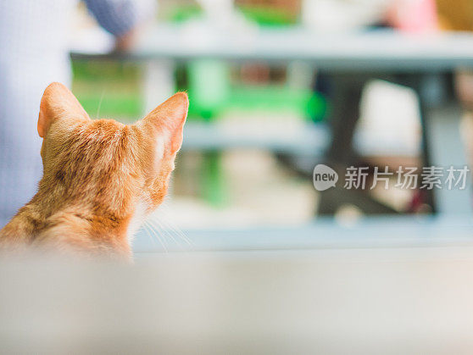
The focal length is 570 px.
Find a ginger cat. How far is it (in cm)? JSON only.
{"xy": [95, 179], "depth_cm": 48.6}
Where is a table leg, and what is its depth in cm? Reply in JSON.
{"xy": [445, 144], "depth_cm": 160.2}
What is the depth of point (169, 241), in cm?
51.8
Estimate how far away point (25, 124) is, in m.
0.492
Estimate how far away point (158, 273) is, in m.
0.503
